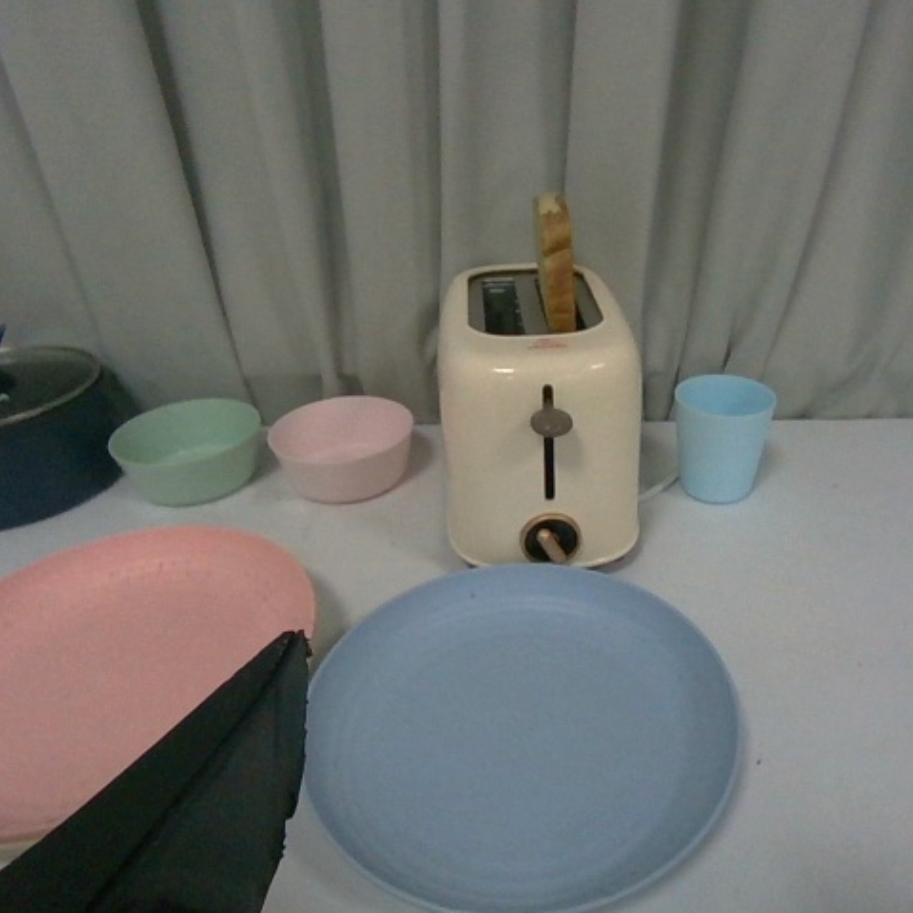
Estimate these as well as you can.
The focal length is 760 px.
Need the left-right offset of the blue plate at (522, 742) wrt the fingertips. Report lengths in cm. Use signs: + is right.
-1.1

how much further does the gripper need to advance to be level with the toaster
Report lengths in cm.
33.3

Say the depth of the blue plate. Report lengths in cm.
40.0

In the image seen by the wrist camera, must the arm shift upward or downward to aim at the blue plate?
down

